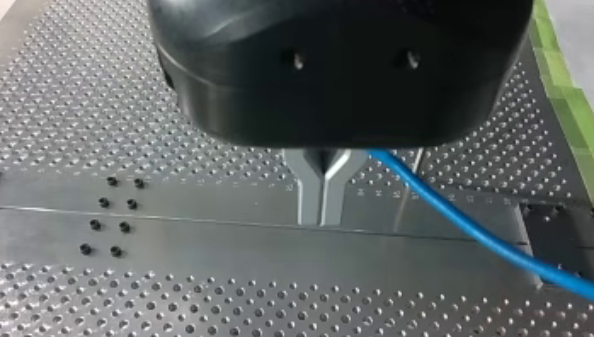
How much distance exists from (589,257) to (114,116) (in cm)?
55.8

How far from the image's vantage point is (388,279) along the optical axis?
503 mm

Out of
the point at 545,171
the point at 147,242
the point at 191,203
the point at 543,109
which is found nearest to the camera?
the point at 147,242

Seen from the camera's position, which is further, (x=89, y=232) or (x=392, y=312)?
(x=89, y=232)

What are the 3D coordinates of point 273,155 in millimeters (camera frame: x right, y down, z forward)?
(-28, -15, 610)

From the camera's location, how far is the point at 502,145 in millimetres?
635

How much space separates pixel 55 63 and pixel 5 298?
0.363m

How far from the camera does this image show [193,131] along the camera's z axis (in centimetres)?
63.1

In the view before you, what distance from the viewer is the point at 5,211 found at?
1.760 feet

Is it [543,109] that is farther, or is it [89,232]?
[543,109]

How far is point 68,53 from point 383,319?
0.561 m

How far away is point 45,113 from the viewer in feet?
2.106

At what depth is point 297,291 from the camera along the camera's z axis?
488 millimetres

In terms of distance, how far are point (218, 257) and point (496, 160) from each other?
345 millimetres

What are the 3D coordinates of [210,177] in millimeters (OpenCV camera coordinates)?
(-98, 11, 582)

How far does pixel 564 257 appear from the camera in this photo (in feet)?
1.727

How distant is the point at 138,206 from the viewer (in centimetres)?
55.0

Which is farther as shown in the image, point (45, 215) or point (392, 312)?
point (45, 215)

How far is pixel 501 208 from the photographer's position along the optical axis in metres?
0.569

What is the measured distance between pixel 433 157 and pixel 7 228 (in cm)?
47.3

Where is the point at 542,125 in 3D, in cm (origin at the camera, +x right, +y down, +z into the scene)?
(30.8, -5.4, 66.4)

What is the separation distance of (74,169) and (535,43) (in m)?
0.665

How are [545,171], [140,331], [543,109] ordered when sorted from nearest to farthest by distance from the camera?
[140,331] < [545,171] < [543,109]
